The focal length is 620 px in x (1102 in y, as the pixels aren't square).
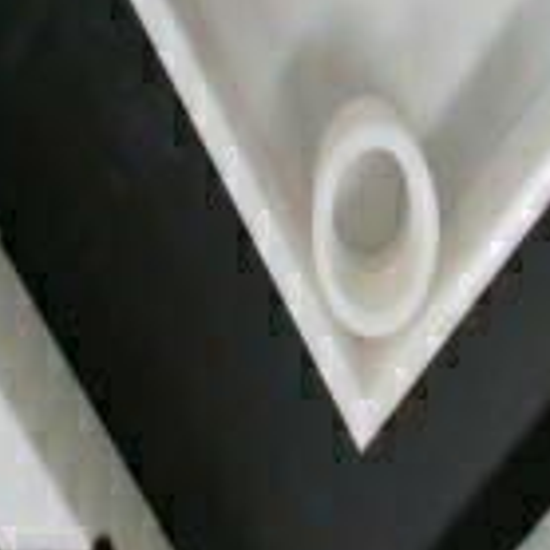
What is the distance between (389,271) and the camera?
0.181 metres

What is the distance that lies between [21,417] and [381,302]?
0.099 metres

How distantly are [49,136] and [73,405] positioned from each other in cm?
4.5

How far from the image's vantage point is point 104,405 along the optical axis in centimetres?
20.1

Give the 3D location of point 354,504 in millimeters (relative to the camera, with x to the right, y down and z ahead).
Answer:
(26, 42, 204)

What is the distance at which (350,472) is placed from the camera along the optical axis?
0.202 meters

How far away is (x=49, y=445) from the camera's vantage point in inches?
7.10

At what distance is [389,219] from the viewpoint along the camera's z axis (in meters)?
0.187

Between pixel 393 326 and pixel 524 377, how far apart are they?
0.051 metres

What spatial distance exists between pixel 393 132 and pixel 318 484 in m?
0.072

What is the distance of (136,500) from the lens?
19.8 centimetres

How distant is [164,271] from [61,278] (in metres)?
0.030

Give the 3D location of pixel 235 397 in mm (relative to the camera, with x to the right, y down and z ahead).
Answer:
(-12, 22, 200)

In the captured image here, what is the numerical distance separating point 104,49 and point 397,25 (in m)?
0.084

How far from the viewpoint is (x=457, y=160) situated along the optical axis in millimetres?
182

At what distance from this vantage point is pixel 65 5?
18.2cm

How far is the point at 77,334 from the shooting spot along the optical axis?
0.648ft

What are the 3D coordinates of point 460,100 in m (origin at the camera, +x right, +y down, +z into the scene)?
(0.055, -0.029, 0.179)
